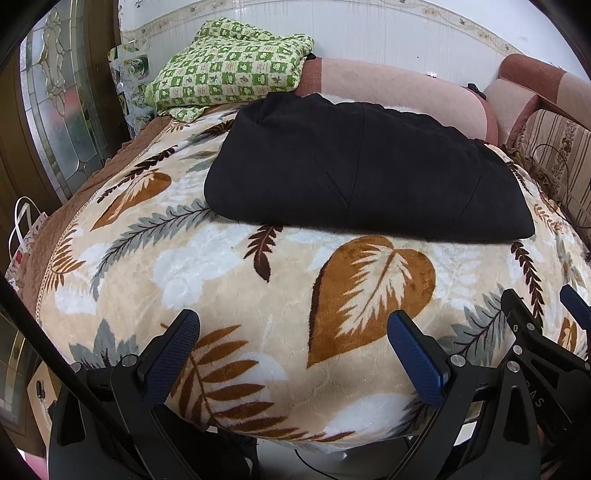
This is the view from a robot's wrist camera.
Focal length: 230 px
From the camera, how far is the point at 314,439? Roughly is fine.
5 in.
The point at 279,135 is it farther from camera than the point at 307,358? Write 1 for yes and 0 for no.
1
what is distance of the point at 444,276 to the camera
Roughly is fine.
About 8 in.
